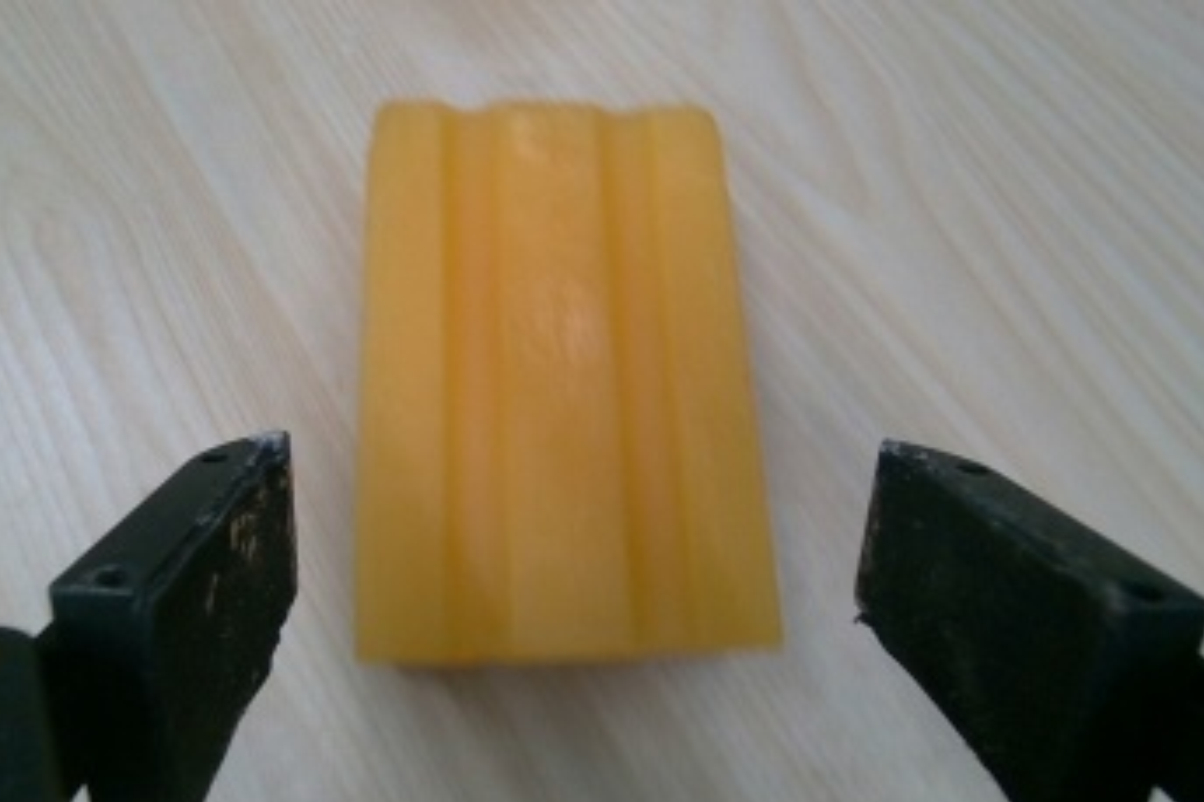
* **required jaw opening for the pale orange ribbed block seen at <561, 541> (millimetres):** 70
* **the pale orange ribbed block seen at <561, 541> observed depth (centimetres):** 13.0
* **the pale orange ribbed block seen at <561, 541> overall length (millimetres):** 106
